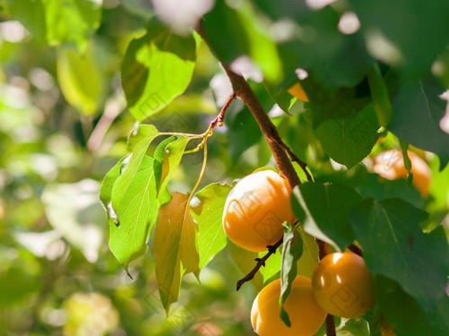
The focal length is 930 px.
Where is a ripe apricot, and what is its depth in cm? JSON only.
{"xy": [257, 211], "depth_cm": 50.1}
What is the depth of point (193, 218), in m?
0.565
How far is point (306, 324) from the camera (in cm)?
51.5
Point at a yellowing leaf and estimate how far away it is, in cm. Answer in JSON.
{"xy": [174, 247], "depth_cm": 54.8}
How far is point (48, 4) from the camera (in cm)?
72.9
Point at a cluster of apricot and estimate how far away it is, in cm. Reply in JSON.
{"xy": [306, 294], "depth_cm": 51.4}
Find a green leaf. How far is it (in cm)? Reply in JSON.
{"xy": [412, 278], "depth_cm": 44.9}
